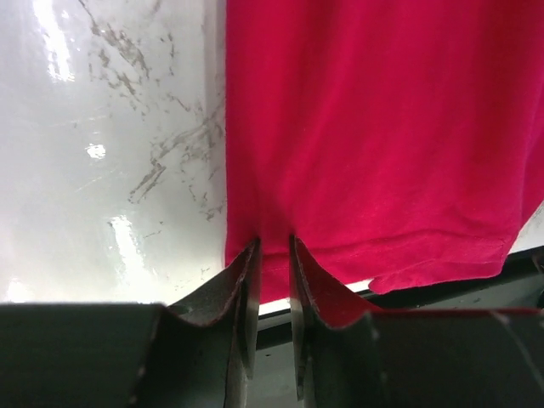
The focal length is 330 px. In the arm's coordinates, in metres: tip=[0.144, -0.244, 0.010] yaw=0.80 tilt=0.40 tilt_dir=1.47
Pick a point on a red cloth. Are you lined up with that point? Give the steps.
Red cloth: at (386, 118)
Going straight down, the gripper lands at: (272, 246)
Gap right in the picture ≈ 0.046 m
Gap up in the picture ≈ 0.054 m
Picture right, in the arm's axes = (cos(yaw), sin(yaw)) = (cos(0.80), sin(0.80)) = (0.697, 0.717)
Picture up, in the arm's axes = (-sin(yaw), cos(yaw)) = (-0.717, 0.697)
Move = gap right · picture right + gap up · picture up = 0.046 · (0.697, 0.717) + 0.054 · (-0.717, 0.697) = (-0.007, 0.071) m
Target = tip + move = (0.144, -0.244) + (-0.007, 0.071) = (0.137, -0.173) m
Distance to move = √((-0.007)² + 0.071²) = 0.071 m
Lined up (within 0.02 m)? 0.071 ≥ 0.02, so no
